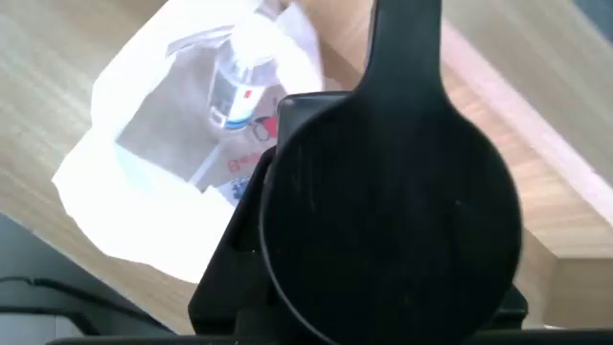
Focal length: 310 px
1. Could you estimate how far the point at x=58, y=143 is from the camera? In millimetres, please.
332
2. Find the depth of the point at x=33, y=225. In millimetres, please.
319
3. Measure the point at x=72, y=230 to the point at x=33, y=225, straight line. In millimetres, please.
34
4. At what distance from the camera does the point at x=72, y=230 appear? In millimetres, please.
335
